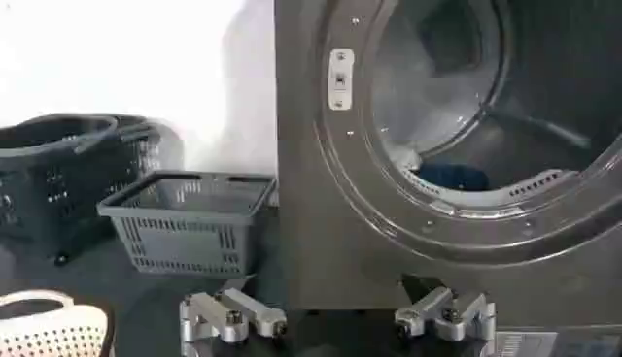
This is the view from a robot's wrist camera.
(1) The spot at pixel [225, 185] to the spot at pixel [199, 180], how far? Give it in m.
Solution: About 0.056 m, straight-line.
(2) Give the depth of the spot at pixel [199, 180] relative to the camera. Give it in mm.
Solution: It's 661 mm away.
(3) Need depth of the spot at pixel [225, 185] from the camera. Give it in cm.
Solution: It's roughly 65.9 cm from the lens.
